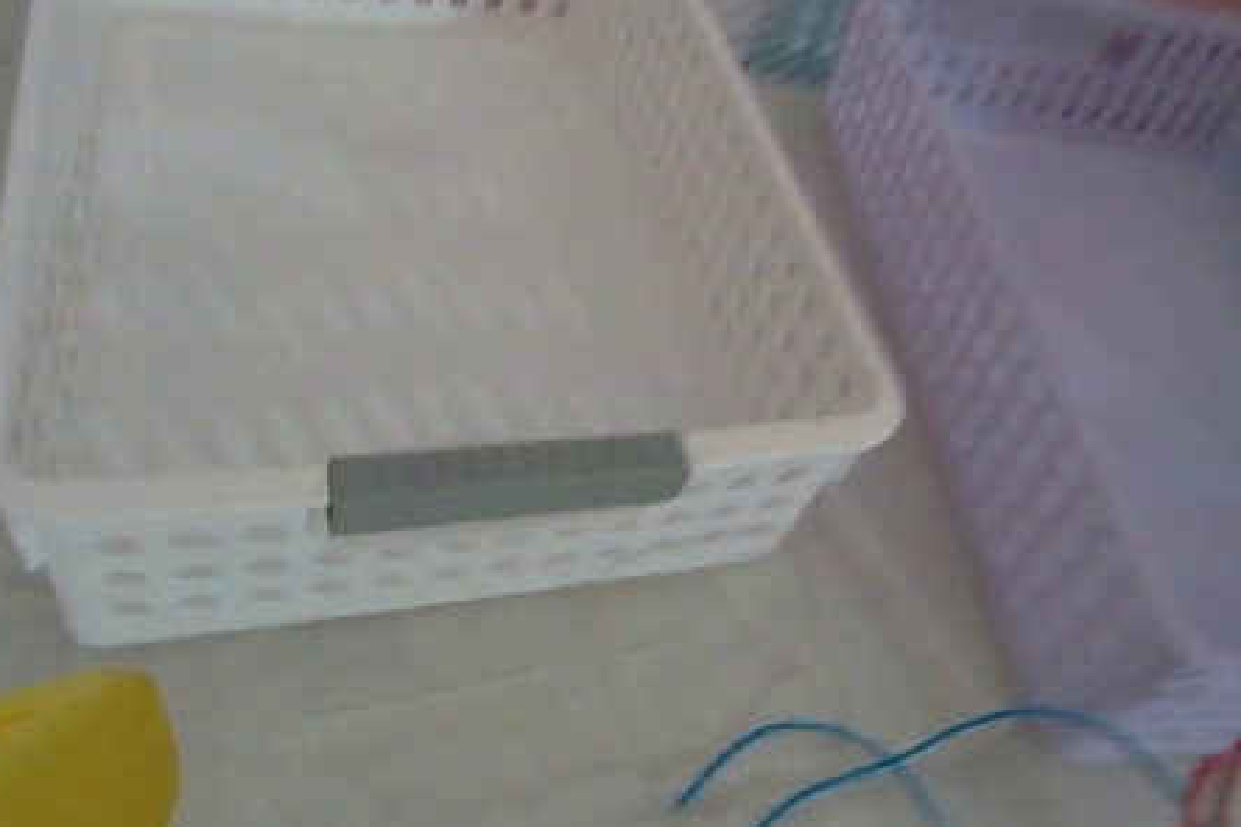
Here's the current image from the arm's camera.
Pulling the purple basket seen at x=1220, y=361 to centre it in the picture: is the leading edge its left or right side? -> Left
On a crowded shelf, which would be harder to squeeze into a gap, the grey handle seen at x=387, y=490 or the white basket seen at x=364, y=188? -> The white basket
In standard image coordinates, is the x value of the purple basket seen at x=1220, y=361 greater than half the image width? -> Yes
